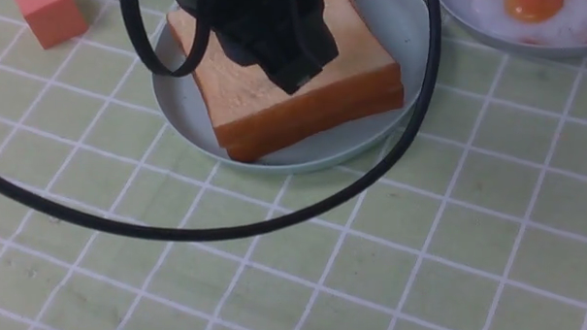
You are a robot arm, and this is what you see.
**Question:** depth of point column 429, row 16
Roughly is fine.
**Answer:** 56 cm.

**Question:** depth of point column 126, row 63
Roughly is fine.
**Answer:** 62 cm.

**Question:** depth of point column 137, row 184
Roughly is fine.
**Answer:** 56 cm.

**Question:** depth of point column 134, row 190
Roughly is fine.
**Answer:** 56 cm.

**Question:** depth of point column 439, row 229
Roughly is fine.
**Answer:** 50 cm.

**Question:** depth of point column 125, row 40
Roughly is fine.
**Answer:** 63 cm.

